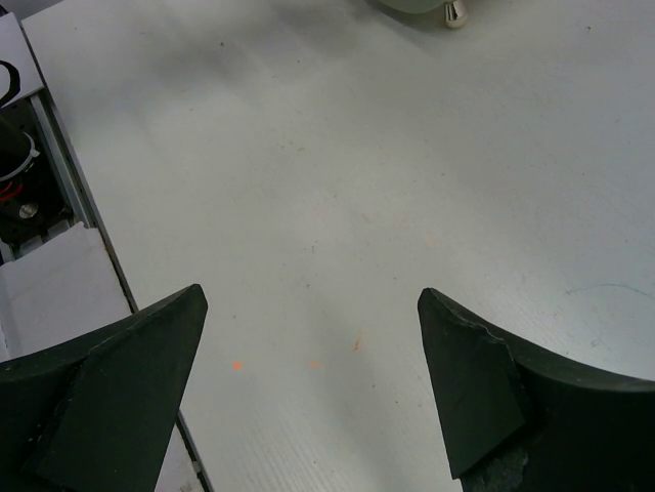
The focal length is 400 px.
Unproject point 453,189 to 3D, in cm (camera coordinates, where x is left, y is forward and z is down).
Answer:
(-11.2, 35.7, -5.6)

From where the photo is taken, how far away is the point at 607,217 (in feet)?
1.070

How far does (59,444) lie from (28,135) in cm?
48.5

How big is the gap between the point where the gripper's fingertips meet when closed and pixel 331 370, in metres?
0.172

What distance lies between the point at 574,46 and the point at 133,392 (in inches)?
19.63

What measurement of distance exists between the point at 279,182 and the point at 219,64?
0.195 m

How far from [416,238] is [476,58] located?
22.3cm

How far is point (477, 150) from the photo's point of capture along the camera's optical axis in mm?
371

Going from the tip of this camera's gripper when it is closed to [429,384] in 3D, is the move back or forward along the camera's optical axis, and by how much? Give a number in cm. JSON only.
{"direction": "forward", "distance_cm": 14.1}

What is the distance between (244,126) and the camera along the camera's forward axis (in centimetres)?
42.3

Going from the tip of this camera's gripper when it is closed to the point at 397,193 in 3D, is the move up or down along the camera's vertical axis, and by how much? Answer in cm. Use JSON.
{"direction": "up", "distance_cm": 7.0}

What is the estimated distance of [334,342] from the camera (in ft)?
1.027

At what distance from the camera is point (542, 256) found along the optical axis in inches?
12.59

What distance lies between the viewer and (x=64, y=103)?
0.479 meters

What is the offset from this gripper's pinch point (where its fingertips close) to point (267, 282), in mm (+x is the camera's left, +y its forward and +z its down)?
(45, 193, 9)

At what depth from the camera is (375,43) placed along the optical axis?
45.0cm

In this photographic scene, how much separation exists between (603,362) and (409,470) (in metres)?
0.157

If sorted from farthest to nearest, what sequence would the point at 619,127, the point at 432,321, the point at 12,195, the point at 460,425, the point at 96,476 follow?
the point at 12,195
the point at 619,127
the point at 432,321
the point at 460,425
the point at 96,476

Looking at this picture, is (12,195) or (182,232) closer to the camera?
(182,232)

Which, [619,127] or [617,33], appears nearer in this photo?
[619,127]

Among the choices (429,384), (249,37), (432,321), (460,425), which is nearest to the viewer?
(460,425)

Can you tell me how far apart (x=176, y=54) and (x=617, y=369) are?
549mm

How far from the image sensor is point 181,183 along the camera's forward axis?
1.315ft

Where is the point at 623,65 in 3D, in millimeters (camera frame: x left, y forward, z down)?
(-291, 390, -184)

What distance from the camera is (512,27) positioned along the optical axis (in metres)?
0.432

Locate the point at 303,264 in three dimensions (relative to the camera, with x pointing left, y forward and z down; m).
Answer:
(0.021, 0.345, 0.011)

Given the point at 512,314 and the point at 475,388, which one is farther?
the point at 512,314
